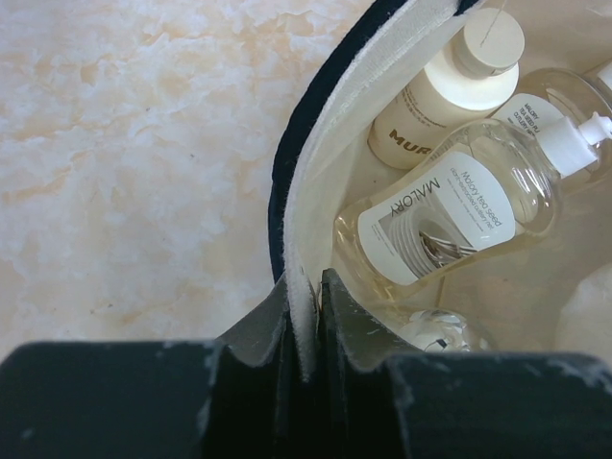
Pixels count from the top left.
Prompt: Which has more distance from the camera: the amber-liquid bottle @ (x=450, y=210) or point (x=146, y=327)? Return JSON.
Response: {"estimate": "point (x=146, y=327)"}

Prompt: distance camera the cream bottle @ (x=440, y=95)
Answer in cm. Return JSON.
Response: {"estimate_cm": 23.6}

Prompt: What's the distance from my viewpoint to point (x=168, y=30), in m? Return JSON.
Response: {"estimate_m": 0.355}

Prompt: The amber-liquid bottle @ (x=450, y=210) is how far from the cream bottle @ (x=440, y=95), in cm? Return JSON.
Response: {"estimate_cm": 7.3}

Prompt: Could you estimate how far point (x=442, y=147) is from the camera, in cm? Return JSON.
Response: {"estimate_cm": 24.3}

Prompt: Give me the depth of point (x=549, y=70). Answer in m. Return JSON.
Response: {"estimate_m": 0.251}

